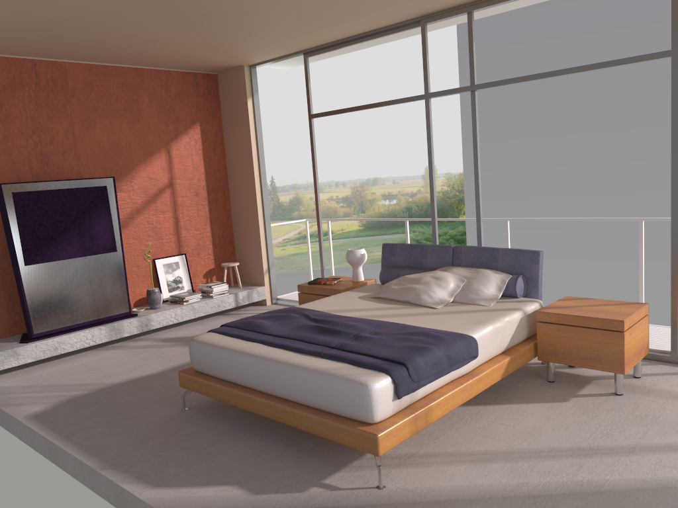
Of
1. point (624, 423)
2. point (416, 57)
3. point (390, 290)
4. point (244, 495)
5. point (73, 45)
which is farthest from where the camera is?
point (416, 57)

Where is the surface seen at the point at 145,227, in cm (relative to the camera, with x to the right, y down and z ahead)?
(-238, -32, 723)

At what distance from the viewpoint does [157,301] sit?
22.7ft

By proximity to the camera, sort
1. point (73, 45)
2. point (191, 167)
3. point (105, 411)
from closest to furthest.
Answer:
point (105, 411) < point (73, 45) < point (191, 167)

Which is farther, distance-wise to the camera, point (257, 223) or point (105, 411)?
point (257, 223)

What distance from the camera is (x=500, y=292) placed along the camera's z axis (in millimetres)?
4799

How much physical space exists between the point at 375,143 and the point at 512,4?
1938 cm

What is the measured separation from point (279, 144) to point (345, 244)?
505 centimetres

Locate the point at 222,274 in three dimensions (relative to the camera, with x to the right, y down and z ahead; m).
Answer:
(-1.61, 0.29, 8.09)

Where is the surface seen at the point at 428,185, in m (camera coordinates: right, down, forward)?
(3.87, -2.96, 25.35)

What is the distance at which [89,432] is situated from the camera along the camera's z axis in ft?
13.8

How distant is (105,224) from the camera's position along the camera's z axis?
642cm

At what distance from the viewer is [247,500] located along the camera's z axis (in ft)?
10.4

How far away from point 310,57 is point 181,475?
546 centimetres

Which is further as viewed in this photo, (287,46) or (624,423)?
(287,46)

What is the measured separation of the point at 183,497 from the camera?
324 centimetres

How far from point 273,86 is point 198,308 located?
18.4 m

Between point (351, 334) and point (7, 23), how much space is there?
3918 mm

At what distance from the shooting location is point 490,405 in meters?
4.15

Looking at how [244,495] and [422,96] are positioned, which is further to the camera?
[422,96]

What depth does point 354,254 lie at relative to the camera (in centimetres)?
604

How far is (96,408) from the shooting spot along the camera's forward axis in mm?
4672

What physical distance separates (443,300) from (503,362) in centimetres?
84
